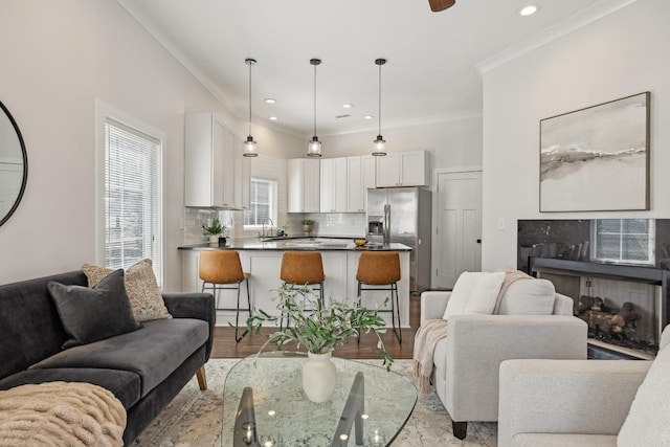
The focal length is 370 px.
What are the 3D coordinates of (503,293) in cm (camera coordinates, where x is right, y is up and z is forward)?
(108, -45, 238)

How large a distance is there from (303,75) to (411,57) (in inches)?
53.2

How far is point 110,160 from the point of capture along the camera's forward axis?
3045 mm

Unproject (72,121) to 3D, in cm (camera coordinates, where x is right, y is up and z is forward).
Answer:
(-179, 69, 252)

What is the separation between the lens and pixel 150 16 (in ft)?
10.8

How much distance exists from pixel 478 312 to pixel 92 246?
108 inches

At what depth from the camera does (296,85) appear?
4.93 m

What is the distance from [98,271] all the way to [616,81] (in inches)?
162

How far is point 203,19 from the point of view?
3.30 meters

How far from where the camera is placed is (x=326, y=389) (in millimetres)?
1581

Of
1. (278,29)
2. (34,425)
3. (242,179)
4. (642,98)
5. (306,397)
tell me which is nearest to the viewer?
(34,425)

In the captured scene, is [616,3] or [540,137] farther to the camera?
[540,137]

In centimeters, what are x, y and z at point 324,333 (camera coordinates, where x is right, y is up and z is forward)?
(-5, -46, 154)

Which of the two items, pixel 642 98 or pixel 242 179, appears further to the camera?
pixel 242 179

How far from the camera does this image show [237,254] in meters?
3.84

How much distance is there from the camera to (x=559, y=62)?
3.44 m

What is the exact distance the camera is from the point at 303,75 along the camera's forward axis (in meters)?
4.61

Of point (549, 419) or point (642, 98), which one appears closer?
point (549, 419)

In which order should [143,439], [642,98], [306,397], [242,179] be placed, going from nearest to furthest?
[306,397], [143,439], [642,98], [242,179]

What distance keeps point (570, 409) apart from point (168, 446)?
6.31ft

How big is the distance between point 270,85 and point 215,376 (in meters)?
3.66

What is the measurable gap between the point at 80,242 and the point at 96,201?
0.34m

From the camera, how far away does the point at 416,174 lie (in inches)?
247
